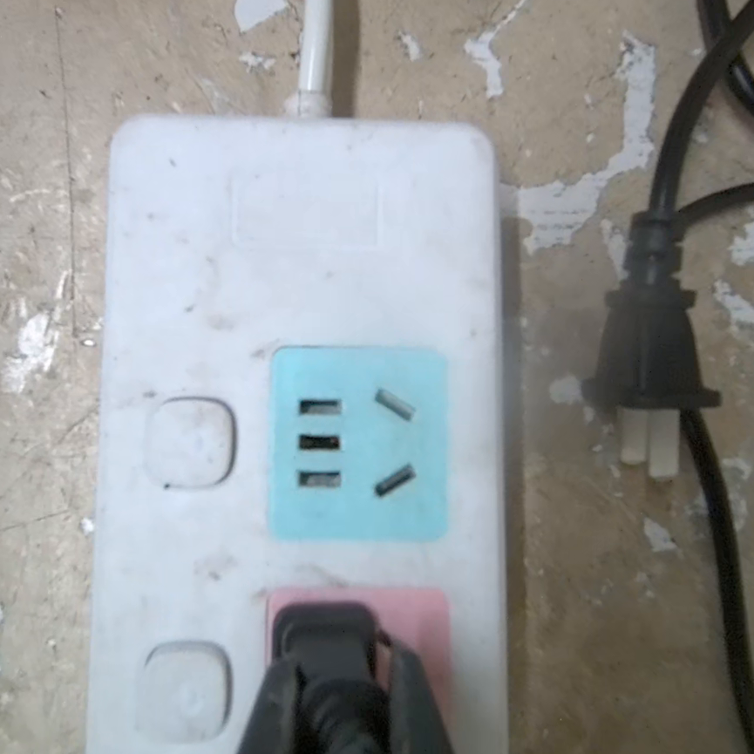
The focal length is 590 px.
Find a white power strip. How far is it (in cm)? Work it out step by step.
Pixel: (299, 392)
Opposite edges: (98, 500), (503, 506)
Size in pixels = sqrt((503 - 98)**2 + (506 - 500)**2) = 405 px
True size ~ 7.6 cm
Depth = focal length * true size / size in pixels = 590 * 7.6 / 405 = 11.1 cm
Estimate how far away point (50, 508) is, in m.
0.14
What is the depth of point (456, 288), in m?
0.11
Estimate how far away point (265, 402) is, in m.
0.11
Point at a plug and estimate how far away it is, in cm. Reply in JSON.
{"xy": [648, 381], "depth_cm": 12.0}
